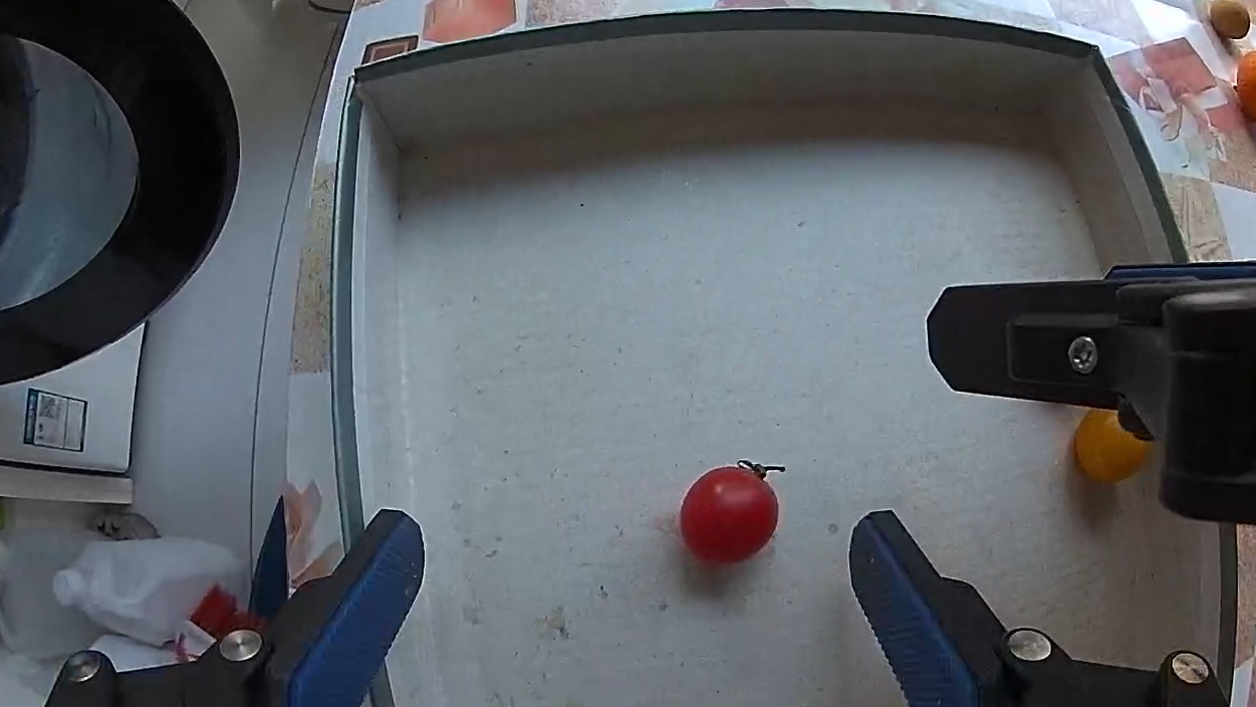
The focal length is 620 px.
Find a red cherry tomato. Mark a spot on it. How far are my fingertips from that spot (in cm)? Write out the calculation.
Where the fingertips would meet: at (635, 510), depth ≈ 13.1 cm
Red cherry tomato: at (728, 512), depth ≈ 11.9 cm
Forward = object depth - fingertip depth = 11.9 - 13.1 = -1.2 cm
Right of the fingertips ≈ 1.8 cm
Down from the fingertips ≈ -0.2 cm
Distance = sqrt(forward^2 + right^2 + down^2) = sqrt((-1.2)^2 + 1.8^2 + (-0.2)^2) = 2.2 cm
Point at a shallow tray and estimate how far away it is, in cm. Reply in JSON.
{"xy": [628, 258], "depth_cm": 14.8}
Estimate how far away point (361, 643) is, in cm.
8.1
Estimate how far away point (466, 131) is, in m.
0.150
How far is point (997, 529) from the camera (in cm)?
13.3
